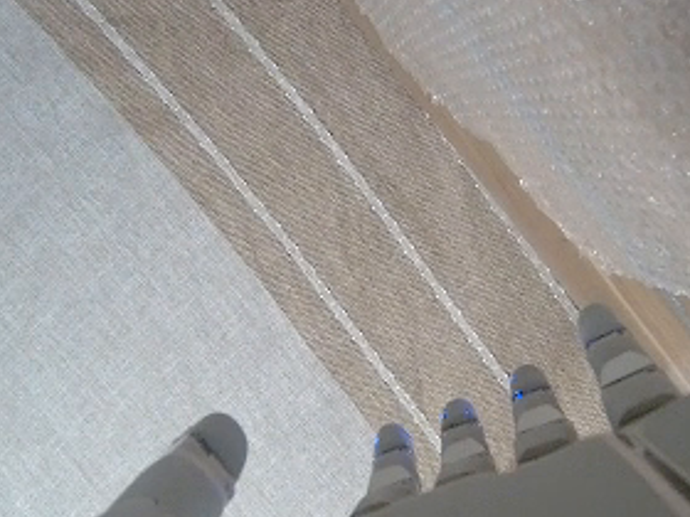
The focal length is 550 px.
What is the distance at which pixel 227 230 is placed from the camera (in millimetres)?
664

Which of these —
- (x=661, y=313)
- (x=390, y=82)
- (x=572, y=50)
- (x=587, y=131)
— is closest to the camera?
(x=572, y=50)

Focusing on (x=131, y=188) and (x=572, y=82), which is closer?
(x=572, y=82)

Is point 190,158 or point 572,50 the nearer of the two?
point 572,50

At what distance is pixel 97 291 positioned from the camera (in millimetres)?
683

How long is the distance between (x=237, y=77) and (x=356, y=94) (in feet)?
0.436

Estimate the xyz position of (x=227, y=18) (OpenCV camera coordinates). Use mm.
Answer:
(-124, -236, 659)

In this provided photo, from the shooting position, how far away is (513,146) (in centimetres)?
41.6

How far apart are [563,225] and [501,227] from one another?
0.640 ft

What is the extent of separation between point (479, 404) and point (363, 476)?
0.540 feet

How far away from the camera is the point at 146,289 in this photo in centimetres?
67.7

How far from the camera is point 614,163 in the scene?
0.281 m

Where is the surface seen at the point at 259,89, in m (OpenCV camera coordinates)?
(-0.091, -0.168, 0.657)

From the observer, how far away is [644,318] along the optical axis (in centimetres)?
42.3

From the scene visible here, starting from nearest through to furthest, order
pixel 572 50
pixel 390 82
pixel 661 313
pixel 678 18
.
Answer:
1. pixel 678 18
2. pixel 572 50
3. pixel 661 313
4. pixel 390 82

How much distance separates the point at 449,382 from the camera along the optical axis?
63.6 centimetres

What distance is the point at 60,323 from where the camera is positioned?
689mm

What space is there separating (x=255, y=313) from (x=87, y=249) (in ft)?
0.677

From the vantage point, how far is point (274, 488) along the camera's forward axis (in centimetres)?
66.2

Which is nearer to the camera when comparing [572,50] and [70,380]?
[572,50]

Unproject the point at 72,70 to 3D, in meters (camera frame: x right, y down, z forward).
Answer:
(-0.299, -0.187, 0.680)

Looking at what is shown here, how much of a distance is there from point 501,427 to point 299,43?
0.466m

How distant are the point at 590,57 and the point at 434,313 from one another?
42.1cm
